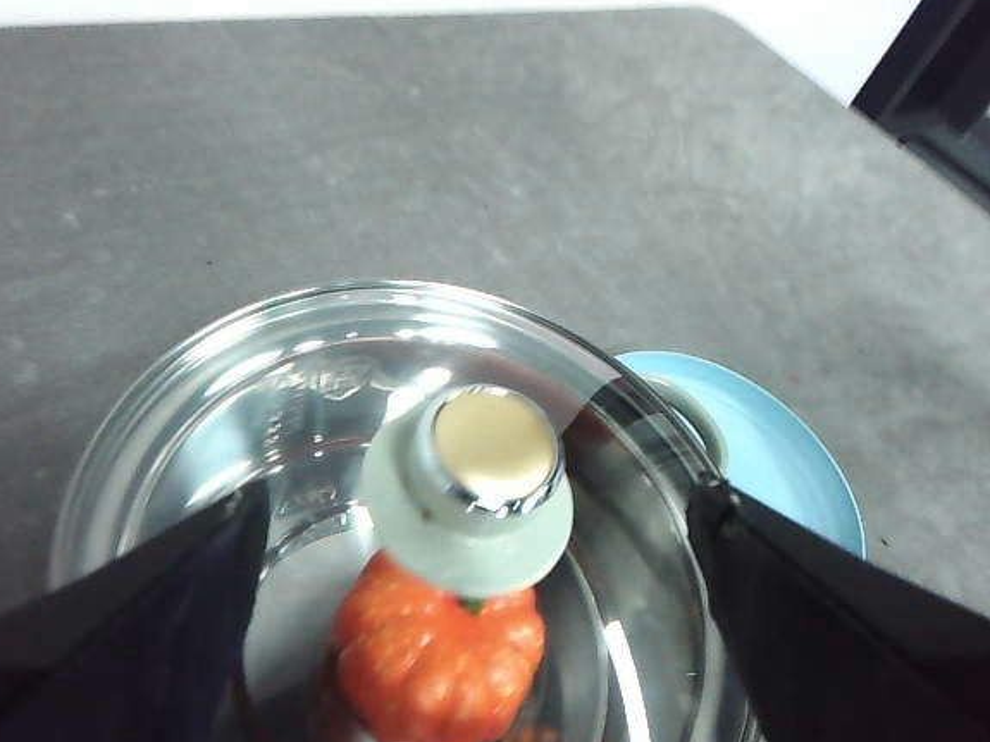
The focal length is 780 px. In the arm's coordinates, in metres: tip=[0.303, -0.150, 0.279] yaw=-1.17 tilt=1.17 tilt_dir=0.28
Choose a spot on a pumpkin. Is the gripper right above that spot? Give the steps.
Pumpkin: at (436, 658)
Where the gripper would land: below the image
Offset right in the image ≈ 0.025 m
Offset up in the image ≈ 0.045 m
Image right, in the arm's axes = (cos(yaw), sin(yaw)) = (cos(-1.17), sin(-1.17)) = (0.390, -0.921)
Image up, in the arm's axes = (-sin(yaw), cos(yaw)) = (0.921, 0.390)
Move = offset right * image right + offset up * image up = 0.025 * (0.390, -0.921) + 0.045 * (0.921, 0.390) = (0.051, -0.005) m
Goal = tip + move = (0.303, -0.150) + (0.051, -0.005) = (0.354, -0.155) m
Distance to move = sqrt(0.051^2 + (-0.005)^2) = 0.051 m
Lined up (within 0.02 m)? 0.051 >= 0.02, so no
